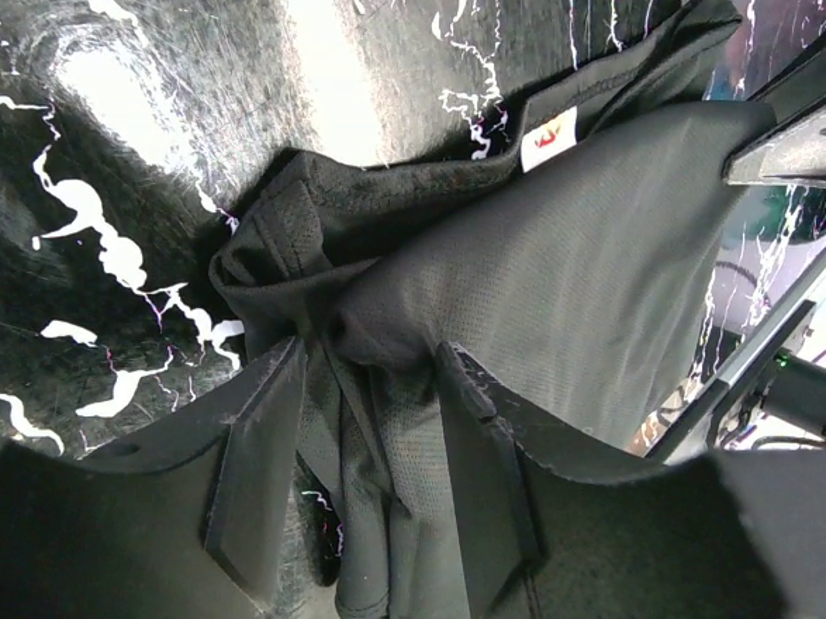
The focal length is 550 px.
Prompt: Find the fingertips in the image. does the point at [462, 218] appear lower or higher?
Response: Higher.

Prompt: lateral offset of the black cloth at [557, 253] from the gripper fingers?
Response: Right by 6.4 centimetres.

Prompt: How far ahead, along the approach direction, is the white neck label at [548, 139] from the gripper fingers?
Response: Roughly 8.8 centimetres.

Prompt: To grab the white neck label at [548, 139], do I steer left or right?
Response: Right.

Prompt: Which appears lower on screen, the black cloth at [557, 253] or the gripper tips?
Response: The gripper tips.

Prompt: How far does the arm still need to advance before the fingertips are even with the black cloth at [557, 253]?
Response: Roughly 5.0 centimetres.

